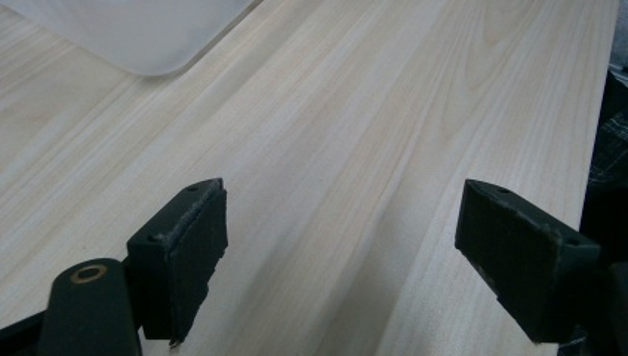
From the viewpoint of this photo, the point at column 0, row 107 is 6.0 inches away.
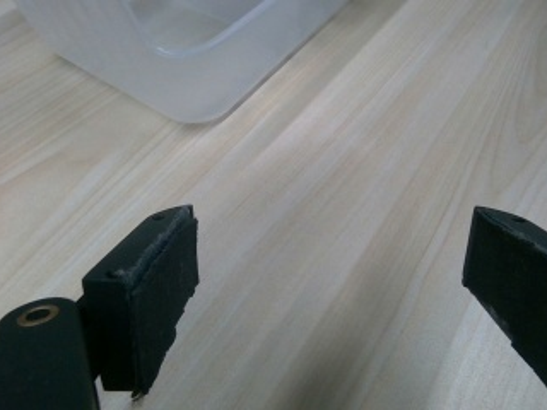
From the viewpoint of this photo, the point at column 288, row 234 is 6.4 inches away.
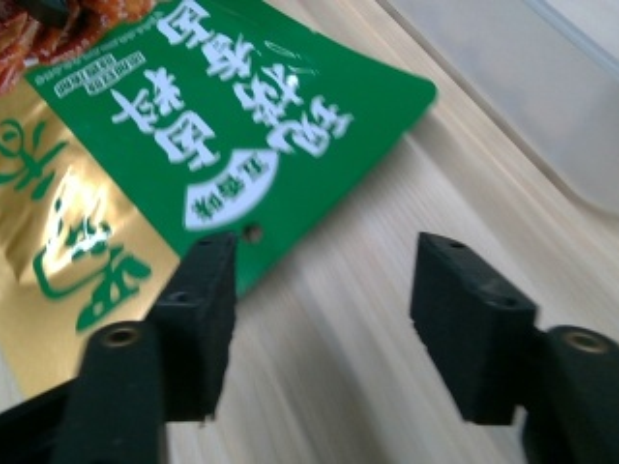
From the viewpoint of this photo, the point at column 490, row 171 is 6.2 inches away.
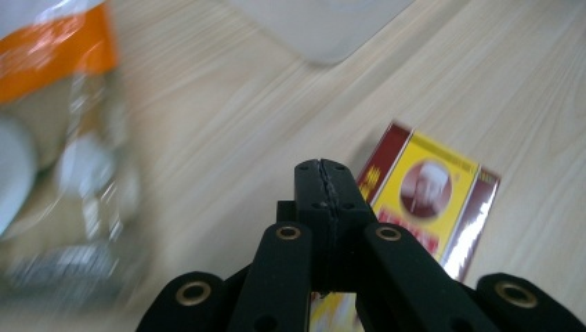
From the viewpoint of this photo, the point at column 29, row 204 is 4.9 inches away.
